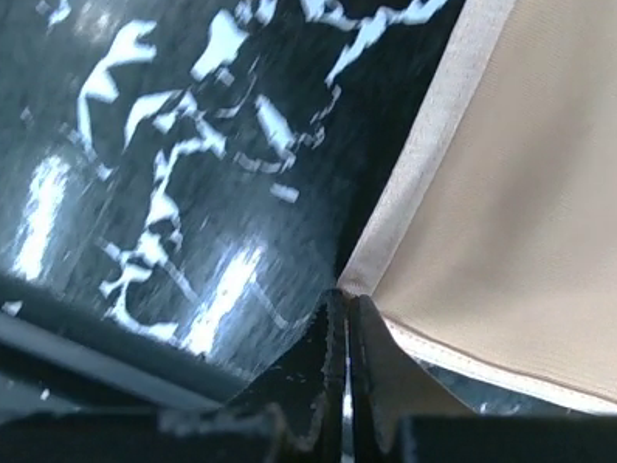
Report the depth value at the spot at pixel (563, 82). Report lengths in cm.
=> Its depth is about 11.6 cm.
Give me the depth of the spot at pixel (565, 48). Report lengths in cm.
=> Roughly 11.3 cm from the viewpoint.
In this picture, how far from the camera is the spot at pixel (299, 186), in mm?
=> I'd say 139 mm.
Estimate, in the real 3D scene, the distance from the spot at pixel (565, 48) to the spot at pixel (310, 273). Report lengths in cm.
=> About 7.8 cm, straight-line.
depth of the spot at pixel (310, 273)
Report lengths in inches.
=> About 6.1 in from the camera.
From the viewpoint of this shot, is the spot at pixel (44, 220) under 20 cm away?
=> Yes
